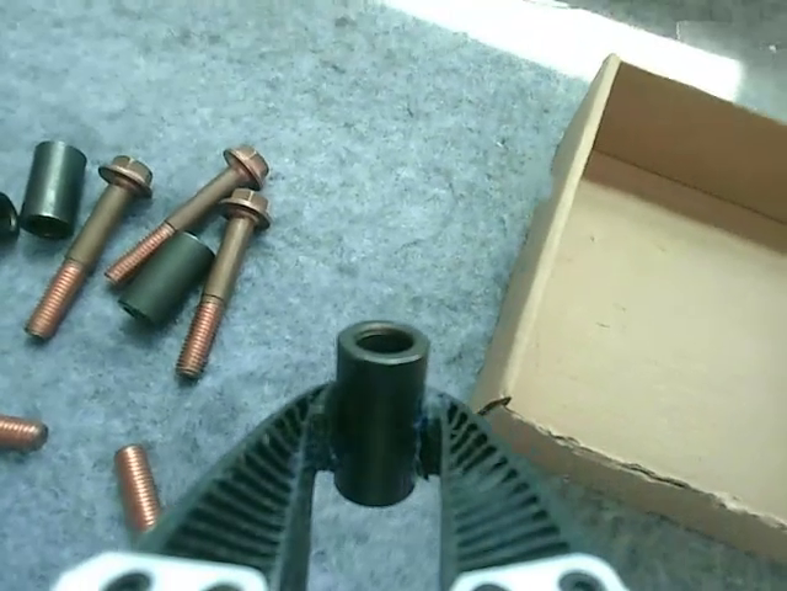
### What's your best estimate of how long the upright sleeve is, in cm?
3.8

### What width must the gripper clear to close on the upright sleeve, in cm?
1.9

